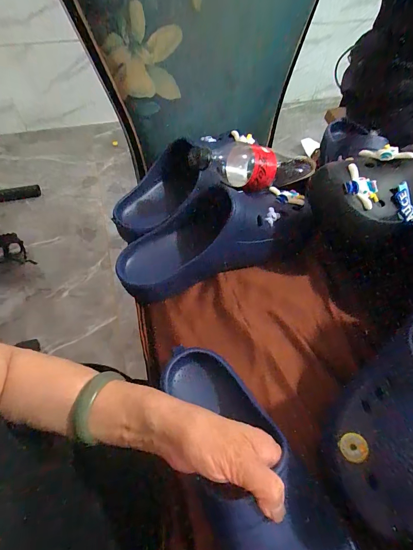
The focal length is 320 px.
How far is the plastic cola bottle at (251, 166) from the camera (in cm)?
49.9
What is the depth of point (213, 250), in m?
0.406
